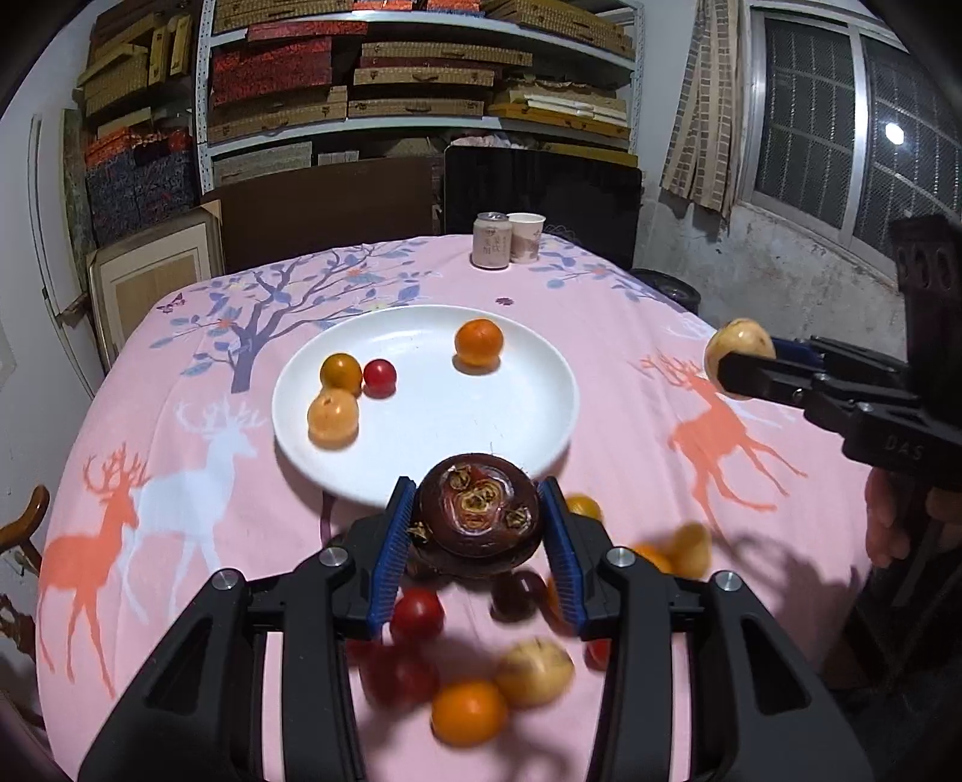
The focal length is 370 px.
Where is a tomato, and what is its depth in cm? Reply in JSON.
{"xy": [479, 340], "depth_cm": 34.4}
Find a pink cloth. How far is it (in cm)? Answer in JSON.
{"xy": [666, 452], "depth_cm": 29.1}
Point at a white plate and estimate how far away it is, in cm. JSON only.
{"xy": [516, 414], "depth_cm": 31.8}
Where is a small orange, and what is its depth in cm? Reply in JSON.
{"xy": [469, 712], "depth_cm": 12.2}
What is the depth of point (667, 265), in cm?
161.1
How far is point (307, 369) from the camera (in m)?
0.321
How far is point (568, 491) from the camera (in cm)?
26.5
